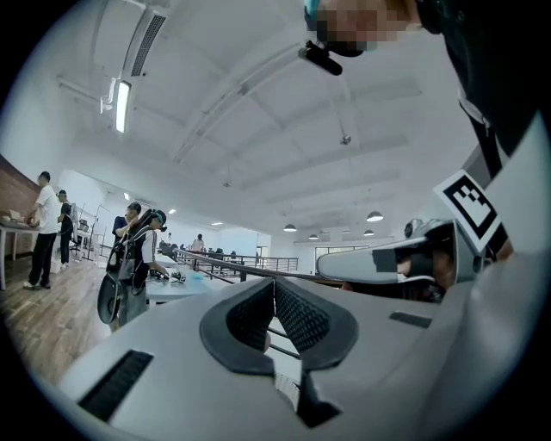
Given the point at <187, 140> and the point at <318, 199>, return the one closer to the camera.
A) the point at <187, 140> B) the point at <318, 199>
A)
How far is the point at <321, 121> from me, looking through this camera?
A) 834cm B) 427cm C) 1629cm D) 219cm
D)
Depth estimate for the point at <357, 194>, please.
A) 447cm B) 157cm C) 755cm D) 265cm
A)
